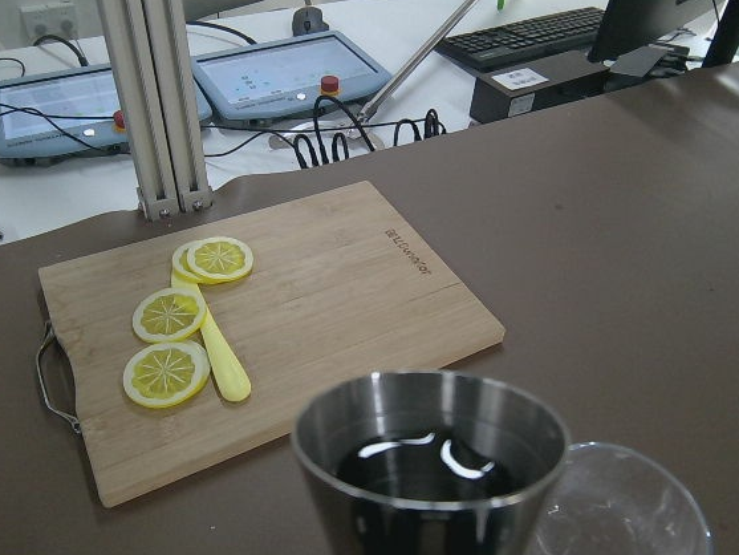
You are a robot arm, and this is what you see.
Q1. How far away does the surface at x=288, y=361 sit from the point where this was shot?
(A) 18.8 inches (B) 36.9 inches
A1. A

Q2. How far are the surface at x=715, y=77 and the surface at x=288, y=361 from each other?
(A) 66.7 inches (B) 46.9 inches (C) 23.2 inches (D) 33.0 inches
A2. D

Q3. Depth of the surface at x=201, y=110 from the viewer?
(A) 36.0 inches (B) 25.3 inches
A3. A

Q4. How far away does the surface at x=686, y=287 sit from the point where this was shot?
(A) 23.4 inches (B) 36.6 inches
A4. A

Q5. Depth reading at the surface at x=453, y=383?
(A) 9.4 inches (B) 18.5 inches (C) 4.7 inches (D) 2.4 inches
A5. A

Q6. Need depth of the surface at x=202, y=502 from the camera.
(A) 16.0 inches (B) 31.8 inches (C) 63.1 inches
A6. A

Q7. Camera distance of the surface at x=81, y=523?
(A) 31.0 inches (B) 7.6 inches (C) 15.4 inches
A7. C

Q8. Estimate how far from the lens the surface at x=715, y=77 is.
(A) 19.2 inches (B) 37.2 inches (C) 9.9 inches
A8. B

